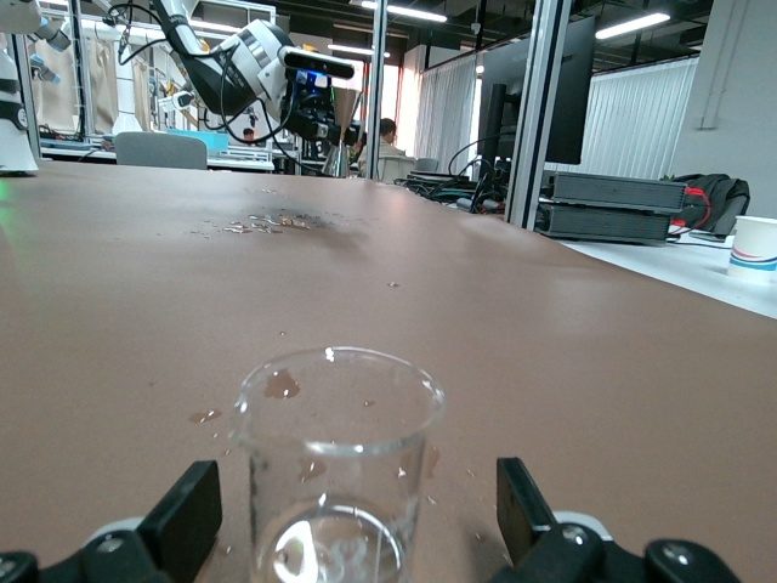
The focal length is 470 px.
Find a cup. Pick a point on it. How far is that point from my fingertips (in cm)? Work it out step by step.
Where the fingertips would meet: pixel (360, 464), depth ≈ 16.4 cm
Cup: pixel (335, 422), depth ≈ 21.4 cm
Ahead = object depth - fingertip depth = 21.4 - 16.4 = 5.0 cm
Right of the fingertips ≈ -1.4 cm
Down from the fingertips ≈ -0.1 cm
Total distance = √(ahead² + right² + down²) = √(5.0² + (-1.4)² + (-0.1)²) = 5.2 cm
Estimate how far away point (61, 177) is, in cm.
106.2
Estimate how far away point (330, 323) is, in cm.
33.0
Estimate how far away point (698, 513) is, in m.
0.176
